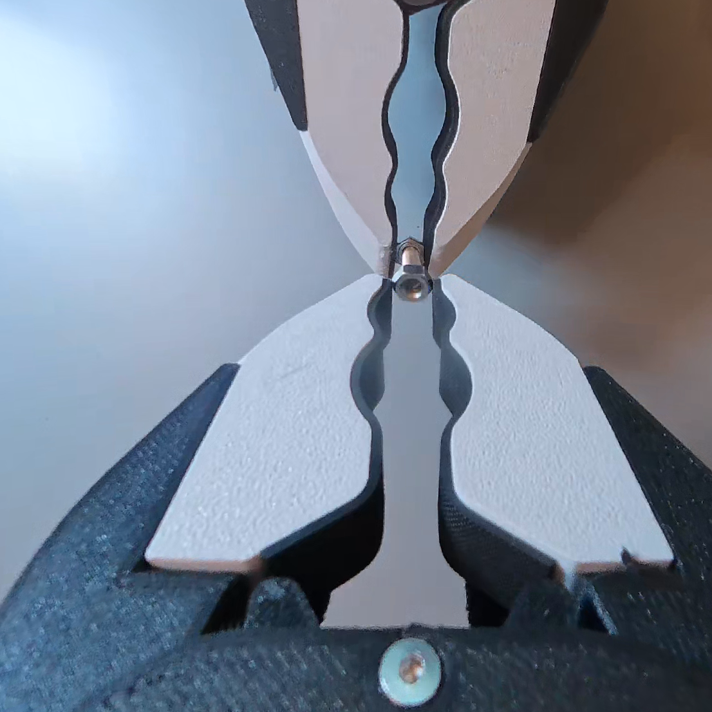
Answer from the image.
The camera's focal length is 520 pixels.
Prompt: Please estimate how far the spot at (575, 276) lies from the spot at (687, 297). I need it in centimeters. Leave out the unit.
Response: 4.8

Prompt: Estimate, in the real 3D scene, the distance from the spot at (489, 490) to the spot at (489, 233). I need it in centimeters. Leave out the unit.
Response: 16.6

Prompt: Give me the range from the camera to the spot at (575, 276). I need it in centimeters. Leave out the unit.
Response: 21.2

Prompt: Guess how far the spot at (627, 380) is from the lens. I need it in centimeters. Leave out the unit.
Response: 21.2

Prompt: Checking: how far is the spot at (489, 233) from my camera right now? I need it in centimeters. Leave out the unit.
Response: 21.6

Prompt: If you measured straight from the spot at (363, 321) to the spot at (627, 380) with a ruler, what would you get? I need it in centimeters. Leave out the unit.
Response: 15.7

